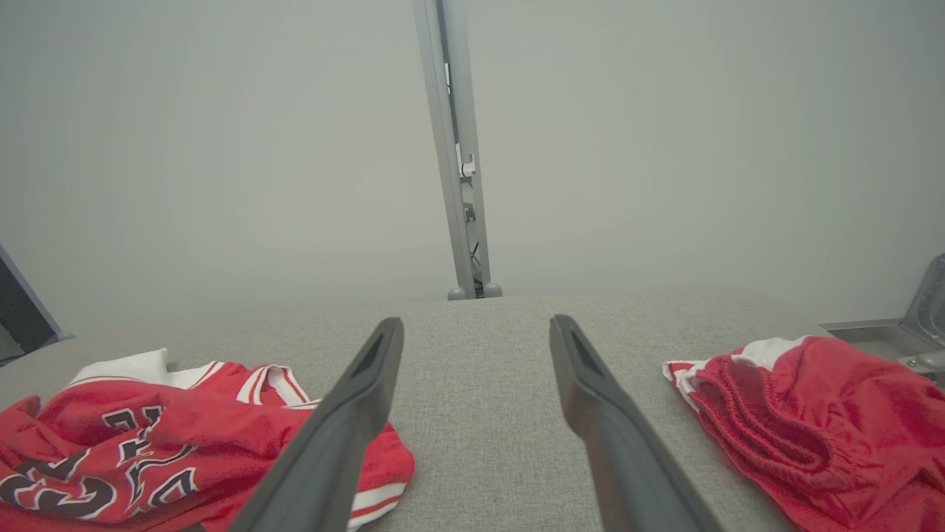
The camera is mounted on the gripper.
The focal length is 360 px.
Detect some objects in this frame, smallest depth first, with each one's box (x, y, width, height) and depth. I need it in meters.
red jersey: [664, 337, 281, 195]; 0.195 m
red jersey: [0, 349, 414, 183]; 0.240 m
gray metal post: [413, 0, 62, 300]; 0.576 m
gray metal post: [441, 0, 60, 297]; 0.644 m

